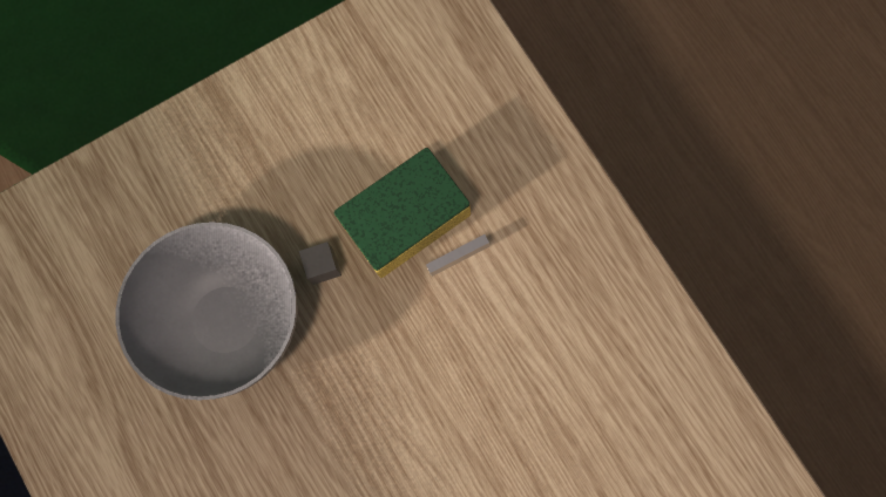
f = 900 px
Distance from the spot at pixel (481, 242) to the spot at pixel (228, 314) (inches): 9.7
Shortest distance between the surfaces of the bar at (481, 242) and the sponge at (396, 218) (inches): 0.7
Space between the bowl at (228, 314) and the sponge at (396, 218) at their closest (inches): 2.5
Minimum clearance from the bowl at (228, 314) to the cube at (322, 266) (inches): 0.6
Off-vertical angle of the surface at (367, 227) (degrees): 90
